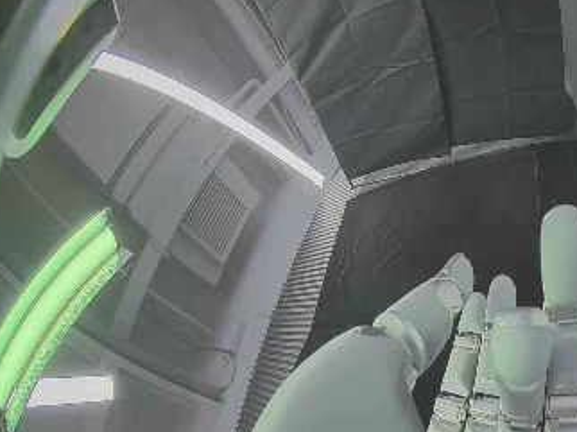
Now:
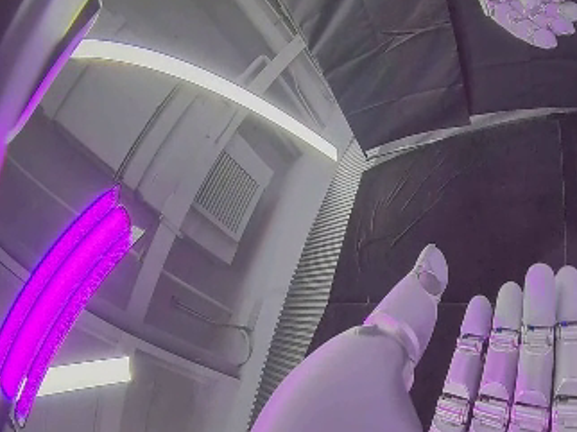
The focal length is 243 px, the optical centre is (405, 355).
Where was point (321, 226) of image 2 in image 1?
[306, 252]
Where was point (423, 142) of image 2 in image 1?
[406, 172]
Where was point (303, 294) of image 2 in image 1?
[287, 319]
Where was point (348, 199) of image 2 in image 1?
[333, 226]
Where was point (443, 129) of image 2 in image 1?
[425, 160]
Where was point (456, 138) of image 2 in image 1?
[437, 169]
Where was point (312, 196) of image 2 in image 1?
[298, 222]
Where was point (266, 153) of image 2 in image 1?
[253, 177]
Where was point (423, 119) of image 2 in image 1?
[407, 149]
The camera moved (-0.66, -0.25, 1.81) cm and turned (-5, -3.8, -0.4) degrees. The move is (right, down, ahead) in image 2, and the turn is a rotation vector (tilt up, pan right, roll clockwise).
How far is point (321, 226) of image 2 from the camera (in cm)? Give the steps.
Same point in image 1: (306, 252)
Lens distortion: too large to triangulate
Estimated depth: about 137.0 cm
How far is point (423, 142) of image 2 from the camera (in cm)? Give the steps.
Same point in image 1: (406, 172)
Lens distortion: too large to triangulate
Estimated depth: about 114.5 cm
